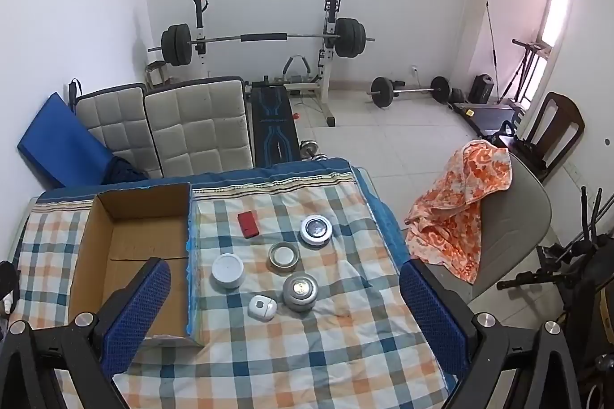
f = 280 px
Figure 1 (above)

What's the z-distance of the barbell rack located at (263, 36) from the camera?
195.3 centimetres
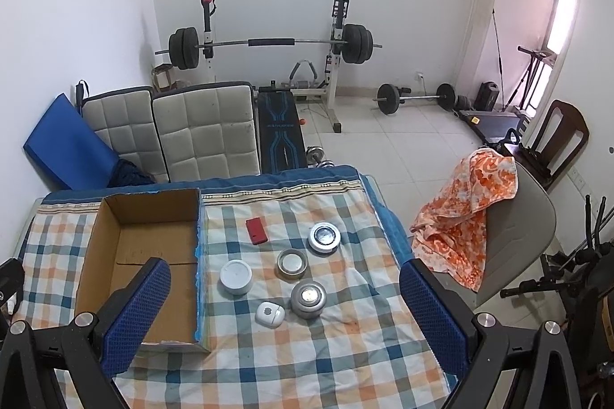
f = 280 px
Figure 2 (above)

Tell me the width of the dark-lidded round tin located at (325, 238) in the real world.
7.7 centimetres
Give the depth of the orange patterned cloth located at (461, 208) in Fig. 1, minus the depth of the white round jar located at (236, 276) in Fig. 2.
33.7 centimetres
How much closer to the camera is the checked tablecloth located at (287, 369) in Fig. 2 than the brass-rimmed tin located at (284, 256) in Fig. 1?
16.1 centimetres
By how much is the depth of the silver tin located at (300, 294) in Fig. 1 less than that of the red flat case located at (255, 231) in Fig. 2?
15.0 centimetres
